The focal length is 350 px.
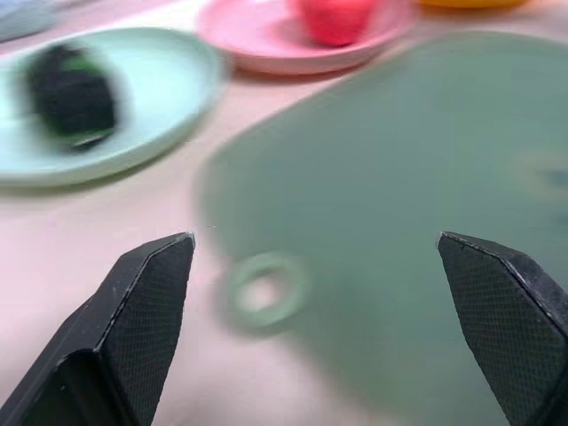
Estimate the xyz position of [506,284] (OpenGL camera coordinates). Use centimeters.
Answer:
(4.6, -1.5, -7.2)

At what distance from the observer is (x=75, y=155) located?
22.5 centimetres

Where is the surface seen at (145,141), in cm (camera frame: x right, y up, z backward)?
(-8.5, 4.4, -21.2)

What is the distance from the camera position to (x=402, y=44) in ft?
0.978

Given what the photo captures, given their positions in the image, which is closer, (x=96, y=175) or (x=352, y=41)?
(x=96, y=175)

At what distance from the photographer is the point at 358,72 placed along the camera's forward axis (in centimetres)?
27.4

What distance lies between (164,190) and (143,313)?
0.465ft

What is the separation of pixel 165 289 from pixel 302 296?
72 millimetres

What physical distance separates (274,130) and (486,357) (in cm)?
18.2

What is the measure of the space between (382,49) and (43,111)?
0.814 ft

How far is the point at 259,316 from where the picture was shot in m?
0.139

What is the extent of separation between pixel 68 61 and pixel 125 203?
97 mm

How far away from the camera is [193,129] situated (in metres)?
0.237

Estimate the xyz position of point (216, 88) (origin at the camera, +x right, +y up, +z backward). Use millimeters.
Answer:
(-50, 94, -259)

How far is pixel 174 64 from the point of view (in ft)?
0.952

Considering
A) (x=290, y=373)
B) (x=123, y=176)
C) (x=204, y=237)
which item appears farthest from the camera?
(x=123, y=176)

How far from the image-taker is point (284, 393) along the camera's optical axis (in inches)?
4.71

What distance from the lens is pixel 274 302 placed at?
143 mm

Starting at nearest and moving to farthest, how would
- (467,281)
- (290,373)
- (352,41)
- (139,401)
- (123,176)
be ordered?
(139,401) < (467,281) < (290,373) < (123,176) < (352,41)

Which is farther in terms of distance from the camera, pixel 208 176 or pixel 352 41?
pixel 352 41

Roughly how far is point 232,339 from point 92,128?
0.174 m

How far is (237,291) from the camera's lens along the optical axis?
14.7 centimetres

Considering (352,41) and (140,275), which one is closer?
(140,275)
